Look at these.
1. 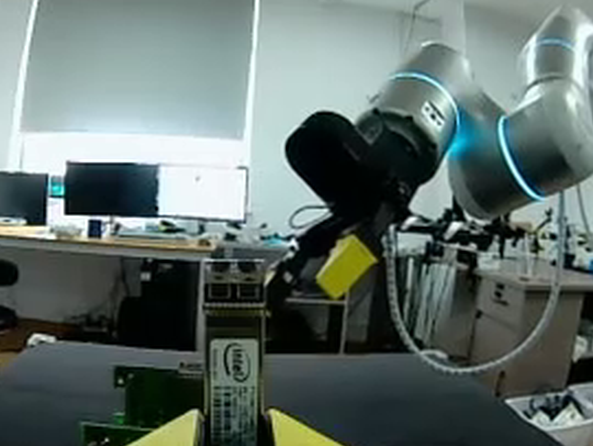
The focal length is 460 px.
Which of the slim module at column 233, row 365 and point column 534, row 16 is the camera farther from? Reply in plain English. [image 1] Of the slim module at column 233, row 365 and point column 534, row 16, the one sitting further away is point column 534, row 16.
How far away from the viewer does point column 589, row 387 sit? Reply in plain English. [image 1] The z-distance from the camera to point column 589, row 387 is 187 cm.
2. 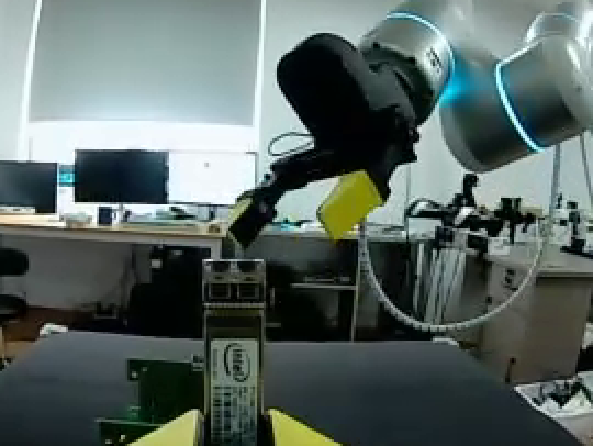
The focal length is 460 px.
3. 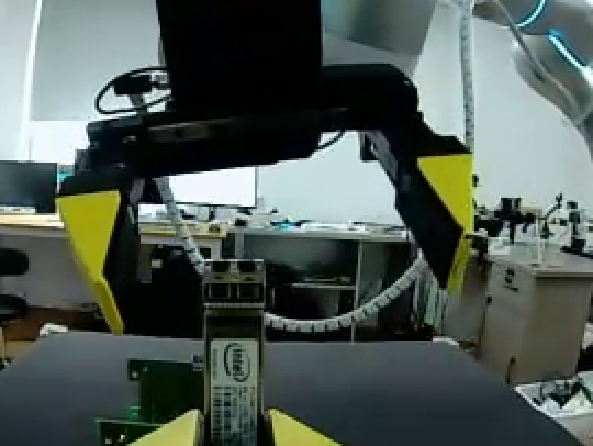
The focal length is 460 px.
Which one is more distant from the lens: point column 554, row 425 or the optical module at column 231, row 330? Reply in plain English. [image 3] Of point column 554, row 425 and the optical module at column 231, row 330, the one farther from the camera is point column 554, row 425.
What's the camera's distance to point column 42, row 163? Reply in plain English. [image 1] The depth at point column 42, row 163 is 285 cm.
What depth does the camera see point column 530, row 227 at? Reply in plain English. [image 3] The z-distance from the camera to point column 530, row 227 is 215 cm.
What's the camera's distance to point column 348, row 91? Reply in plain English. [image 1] Along the camera's viewing axis, point column 348, row 91 is 313 cm out.
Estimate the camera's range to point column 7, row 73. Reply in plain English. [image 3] Point column 7, row 73 sits 276 cm from the camera.
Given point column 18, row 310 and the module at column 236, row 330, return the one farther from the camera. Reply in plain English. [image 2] Depth comparison of point column 18, row 310 and the module at column 236, row 330: the farther is point column 18, row 310.
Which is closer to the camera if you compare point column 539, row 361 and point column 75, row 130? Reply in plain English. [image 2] The nearer to the camera, of point column 539, row 361 and point column 75, row 130, is point column 539, row 361.
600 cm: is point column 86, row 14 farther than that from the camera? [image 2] nope
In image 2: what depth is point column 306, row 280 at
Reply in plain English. Along the camera's viewing axis, point column 306, row 280 is 266 cm out.
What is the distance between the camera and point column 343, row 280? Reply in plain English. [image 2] The z-distance from the camera to point column 343, row 280 is 279 cm.
